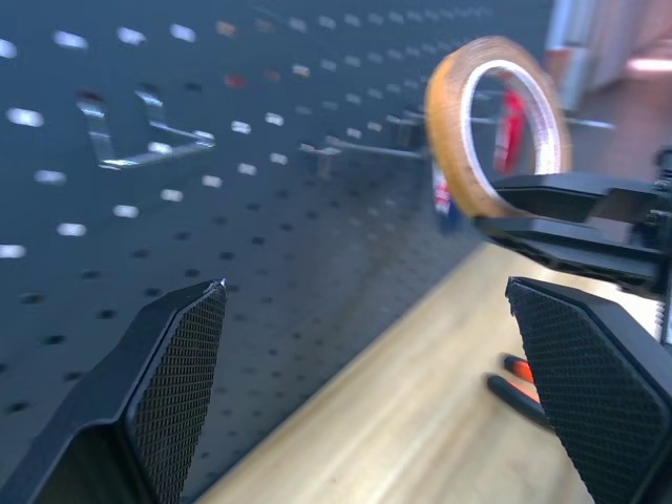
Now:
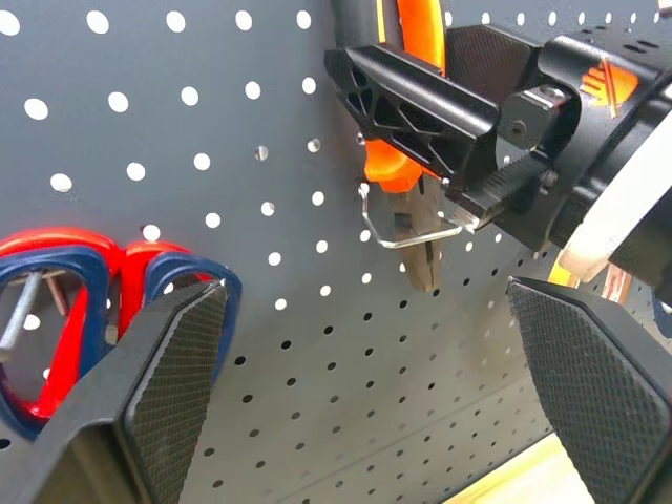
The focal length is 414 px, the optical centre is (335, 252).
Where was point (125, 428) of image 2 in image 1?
on the gripper
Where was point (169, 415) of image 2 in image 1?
on the gripper
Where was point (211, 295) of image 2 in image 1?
on the gripper
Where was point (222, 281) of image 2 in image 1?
on the gripper
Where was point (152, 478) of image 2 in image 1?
on the gripper
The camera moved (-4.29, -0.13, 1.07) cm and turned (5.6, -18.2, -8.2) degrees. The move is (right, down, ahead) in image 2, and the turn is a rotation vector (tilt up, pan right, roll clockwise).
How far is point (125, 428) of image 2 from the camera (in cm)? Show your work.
Same point in image 1: it moves with the camera, so can't triangulate
Estimated depth ≈ 5.8 cm
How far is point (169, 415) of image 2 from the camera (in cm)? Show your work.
Same point in image 1: it moves with the camera, so can't triangulate
Estimated depth ≈ 7.0 cm
